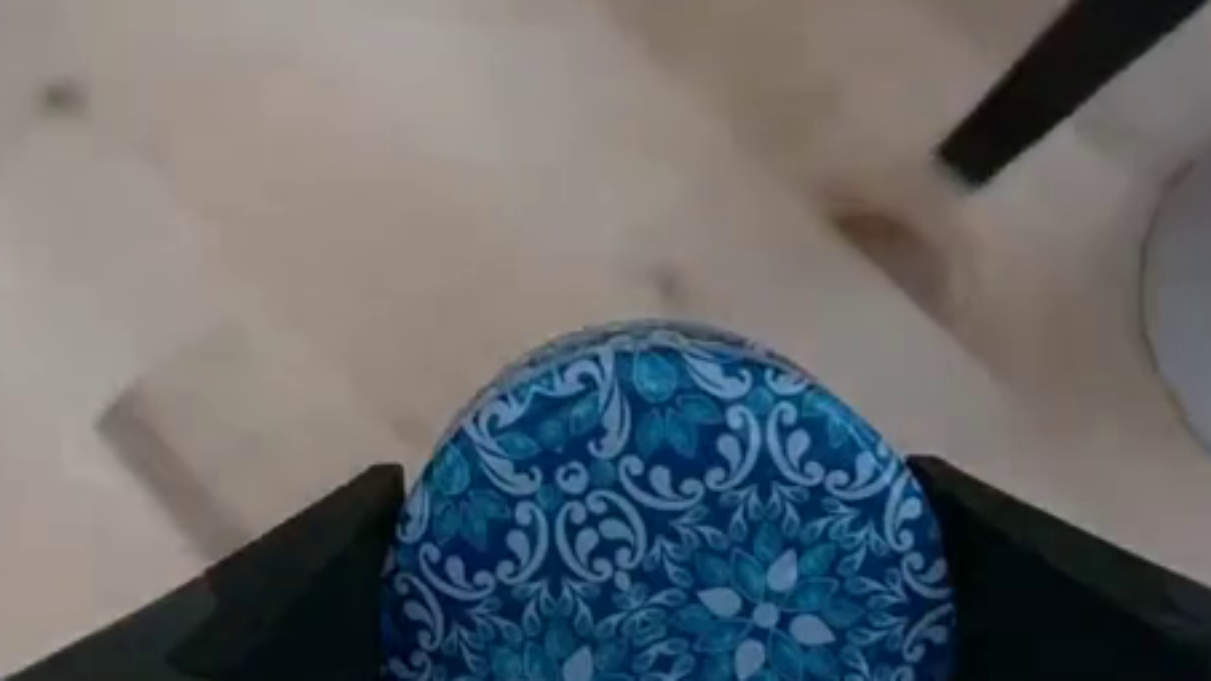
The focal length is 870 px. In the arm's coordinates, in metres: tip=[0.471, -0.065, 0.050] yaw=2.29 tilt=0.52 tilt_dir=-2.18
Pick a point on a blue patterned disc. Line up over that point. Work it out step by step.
Blue patterned disc: pixel (669, 570)
Where the gripper would land: (649, 494)
Error right in the picture: about 0.002 m
Error up in the picture: about -0.007 m
Picture right, in the arm's axes = (cos(yaw), sin(yaw)) = (cos(2.29), sin(2.29)) = (-0.659, 0.752)
Picture up, in the arm's axes = (-sin(yaw), cos(yaw)) = (-0.752, -0.659)
Move = error right * picture right + error up * picture up = 0.002 * (-0.659, 0.752) + (-0.007) * (-0.752, -0.659) = (0.004, 0.006) m
Goal = tip + move = (0.471, -0.065) + (0.004, 0.006) = (0.475, -0.059) m
Length of the move = sqrt(0.004^2 + 0.006^2) = 0.007 m
Lined up to begin with (within 0.02 m)? 0.007 < 0.02, so yes
